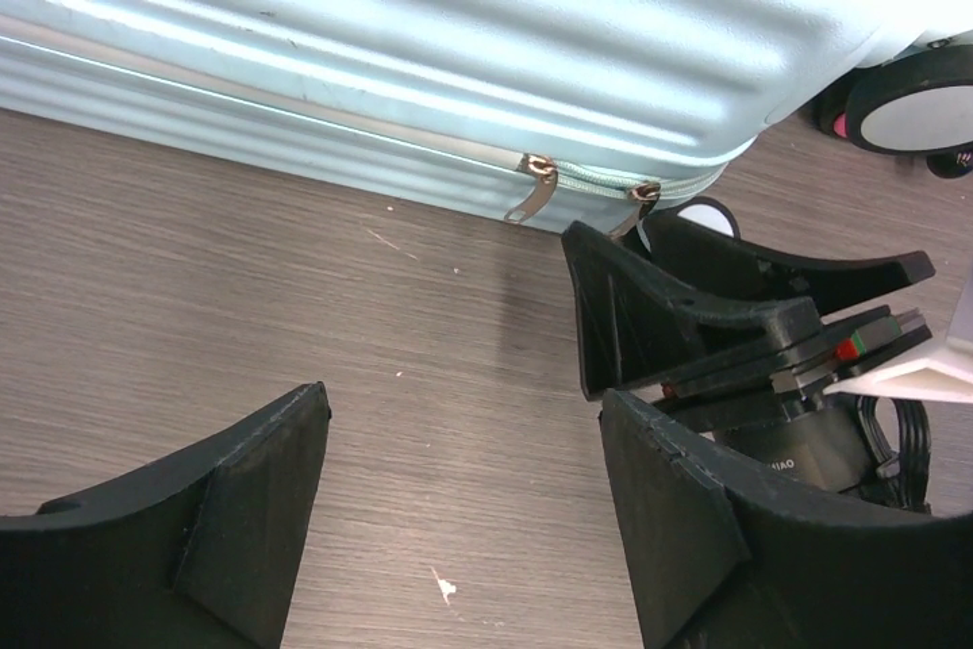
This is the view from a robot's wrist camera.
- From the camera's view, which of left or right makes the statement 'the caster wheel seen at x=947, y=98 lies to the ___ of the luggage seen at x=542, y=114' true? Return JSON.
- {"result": "right"}
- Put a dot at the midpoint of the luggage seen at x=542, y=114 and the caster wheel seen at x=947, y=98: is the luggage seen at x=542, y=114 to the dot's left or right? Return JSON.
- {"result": "left"}
